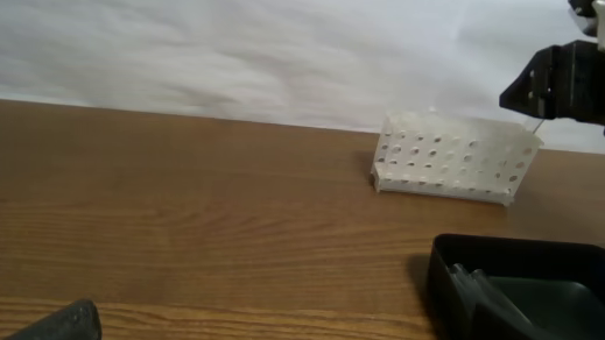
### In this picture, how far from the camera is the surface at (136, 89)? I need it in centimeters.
59.3 cm

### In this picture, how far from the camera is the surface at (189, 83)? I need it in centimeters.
59.5 cm

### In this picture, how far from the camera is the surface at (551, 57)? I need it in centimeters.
36.5 cm

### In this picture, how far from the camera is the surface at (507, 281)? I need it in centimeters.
36.8 cm

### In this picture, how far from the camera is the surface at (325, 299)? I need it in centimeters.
31.7 cm

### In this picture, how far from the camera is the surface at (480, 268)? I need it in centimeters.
36.2 cm

